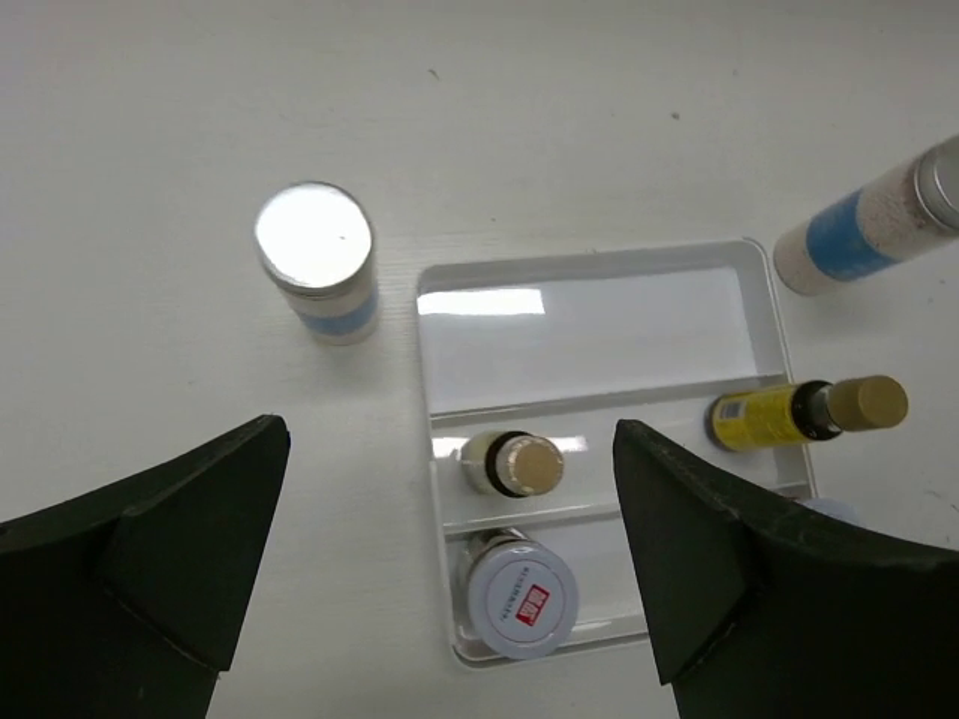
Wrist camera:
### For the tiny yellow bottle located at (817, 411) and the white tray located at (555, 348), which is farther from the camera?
the white tray

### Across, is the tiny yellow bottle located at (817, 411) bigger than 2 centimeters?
yes

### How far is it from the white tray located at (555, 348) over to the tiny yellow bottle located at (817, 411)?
about 18.0 centimeters

